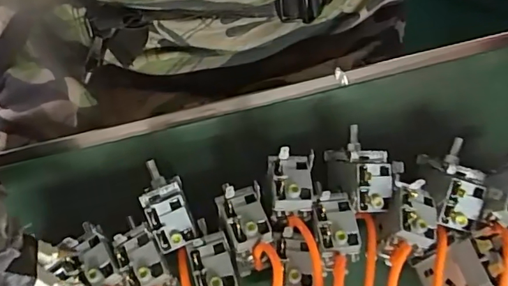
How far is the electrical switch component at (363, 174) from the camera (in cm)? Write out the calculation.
Edges: (325, 151), (387, 209)
Actual span ≈ 5.5 cm
Span in the image = √((387 − 325)² + (209 − 151)²) = 85 px
Focal length ≈ 470 px
Distance from the camera = focal length × actual span / span in the image = 470 × 5.5 / 85 = 30.4 cm
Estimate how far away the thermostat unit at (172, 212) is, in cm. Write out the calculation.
Edges: (148, 159), (178, 249)
Actual span ≈ 5.9 cm
Span in the image = √((178 − 148)² + (249 − 159)²) = 95 px
Distance from the camera = focal length × actual span / span in the image = 470 × 5.9 / 95 = 29.2 cm
